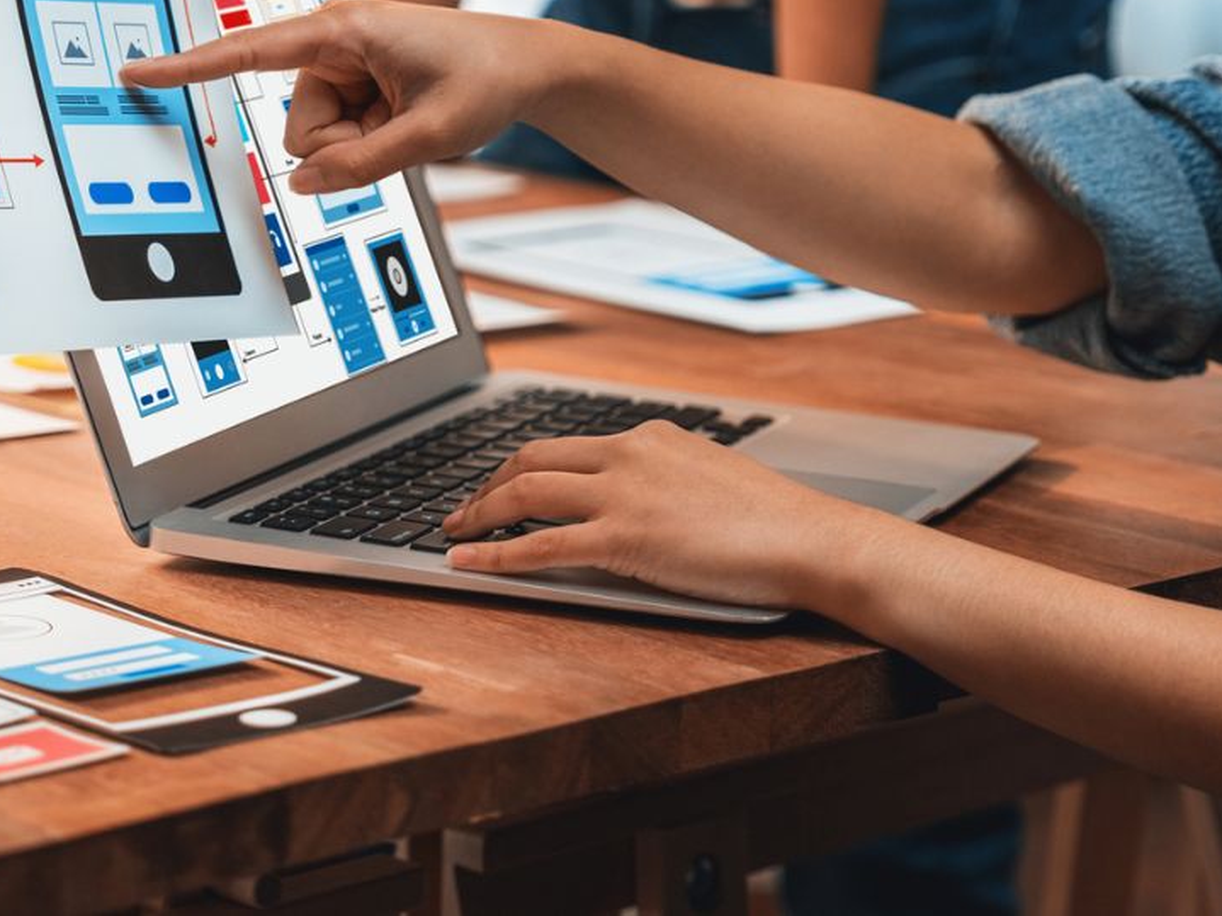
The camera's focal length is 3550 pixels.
- true length of the open laptop at (403, 362): 35 cm
- the open laptop at (403, 362) ↔ the laptop keyboard at (464, 464) distance: 10 cm
